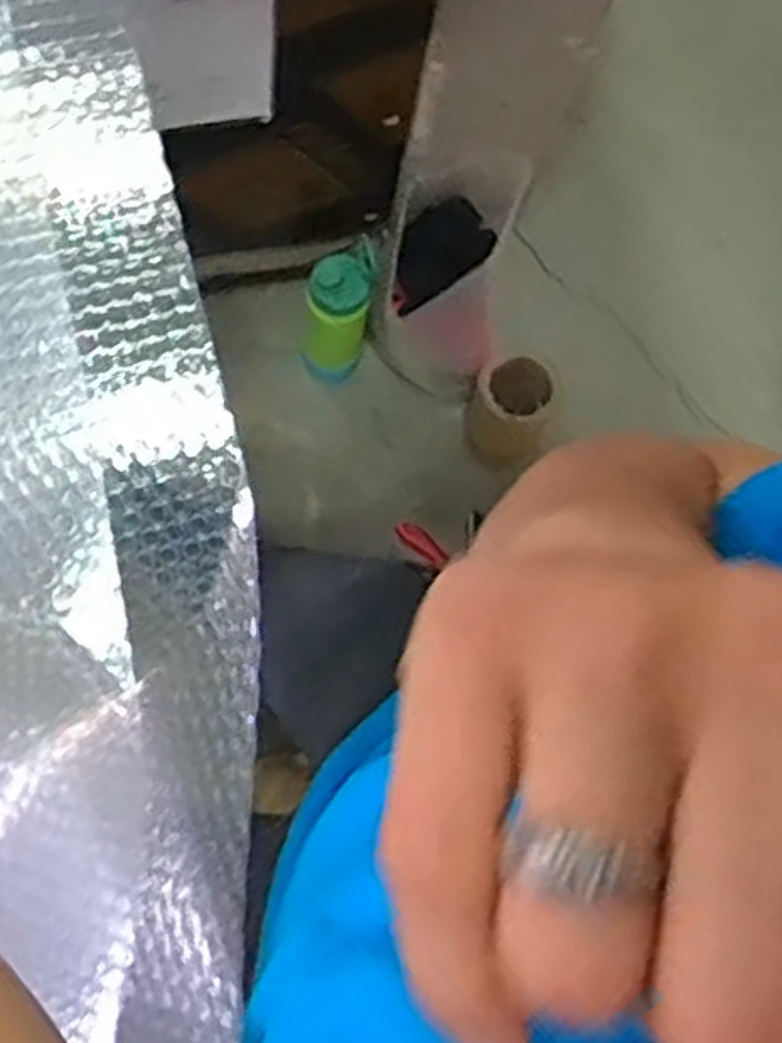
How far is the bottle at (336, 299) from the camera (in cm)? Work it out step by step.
Edges: (364, 234), (340, 381)
Physical size ≈ 18.0 cm
Size in pixels = √((364 - 340)² + (381 - 234)²) = 149 px
Focal length ≈ 1040 px
Distance from the camera = focal length × physical size / size in pixels = 1040 × 18.0 / 149 = 125.6 cm
